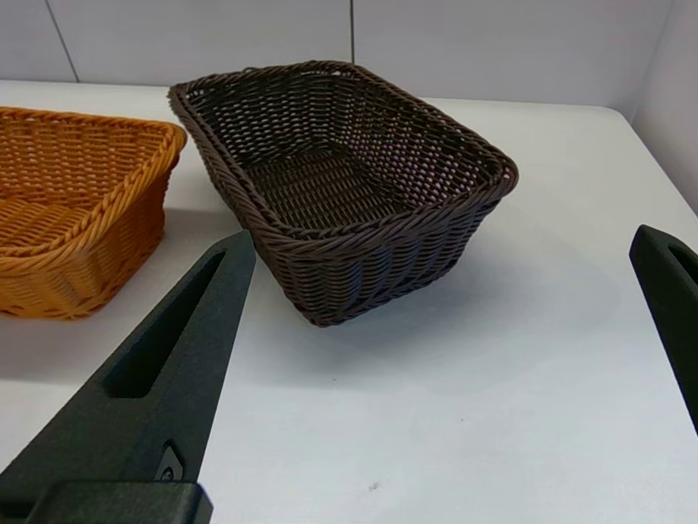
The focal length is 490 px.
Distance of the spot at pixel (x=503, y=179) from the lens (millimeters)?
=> 349 millimeters from the camera.
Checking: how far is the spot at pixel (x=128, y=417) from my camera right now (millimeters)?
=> Its depth is about 75 millimeters.
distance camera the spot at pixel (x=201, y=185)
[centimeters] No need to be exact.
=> That's 55 centimeters.
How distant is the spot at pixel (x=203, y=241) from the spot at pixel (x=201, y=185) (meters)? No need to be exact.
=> That's roughly 0.10 meters.
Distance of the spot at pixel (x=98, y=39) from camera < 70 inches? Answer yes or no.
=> yes
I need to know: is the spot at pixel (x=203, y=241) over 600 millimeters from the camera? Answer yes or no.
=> no
